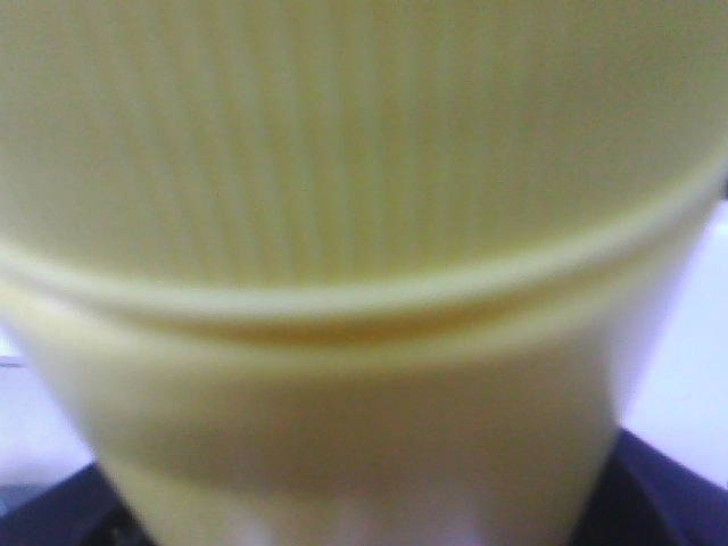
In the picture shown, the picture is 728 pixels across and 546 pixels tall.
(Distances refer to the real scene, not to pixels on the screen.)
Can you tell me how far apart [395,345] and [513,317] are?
24mm

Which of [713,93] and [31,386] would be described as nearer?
[713,93]

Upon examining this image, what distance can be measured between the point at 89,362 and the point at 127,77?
0.033m

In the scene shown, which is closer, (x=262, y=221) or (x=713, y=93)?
(x=262, y=221)

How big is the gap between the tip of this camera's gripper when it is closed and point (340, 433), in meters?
0.033

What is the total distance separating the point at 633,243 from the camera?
0.148 m

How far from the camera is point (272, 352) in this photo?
6.8 cm

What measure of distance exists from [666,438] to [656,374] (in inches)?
1.16

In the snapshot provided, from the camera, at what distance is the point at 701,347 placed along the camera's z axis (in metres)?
0.263

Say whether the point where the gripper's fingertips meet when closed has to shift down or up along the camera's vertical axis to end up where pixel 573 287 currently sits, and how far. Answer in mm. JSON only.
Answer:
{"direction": "up", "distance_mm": 26}

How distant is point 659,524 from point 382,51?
0.056 m

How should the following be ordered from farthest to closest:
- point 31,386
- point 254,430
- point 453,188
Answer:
1. point 31,386
2. point 453,188
3. point 254,430

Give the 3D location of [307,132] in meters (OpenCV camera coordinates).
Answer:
(-0.006, -0.015, 0.067)

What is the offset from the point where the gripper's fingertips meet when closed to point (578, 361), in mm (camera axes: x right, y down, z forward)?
(46, -9, 11)

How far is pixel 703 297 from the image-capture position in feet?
0.913

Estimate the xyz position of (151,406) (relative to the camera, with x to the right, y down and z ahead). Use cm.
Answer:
(-2.2, 1.6, 6.1)

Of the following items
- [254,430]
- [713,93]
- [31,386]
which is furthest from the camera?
[31,386]

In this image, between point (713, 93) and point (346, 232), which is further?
point (713, 93)

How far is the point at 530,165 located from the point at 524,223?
1.1 cm

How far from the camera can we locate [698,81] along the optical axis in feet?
0.367

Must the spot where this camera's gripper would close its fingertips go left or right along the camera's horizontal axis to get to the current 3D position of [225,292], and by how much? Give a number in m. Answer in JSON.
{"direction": "left", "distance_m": 0.021}

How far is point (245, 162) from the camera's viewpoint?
2.65 inches

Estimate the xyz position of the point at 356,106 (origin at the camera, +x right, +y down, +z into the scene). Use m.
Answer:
(0.000, -0.019, 0.068)

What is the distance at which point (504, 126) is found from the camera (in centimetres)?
8.0

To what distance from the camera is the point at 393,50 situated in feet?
0.220

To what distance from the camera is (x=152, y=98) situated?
63 mm

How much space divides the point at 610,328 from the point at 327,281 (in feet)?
0.323
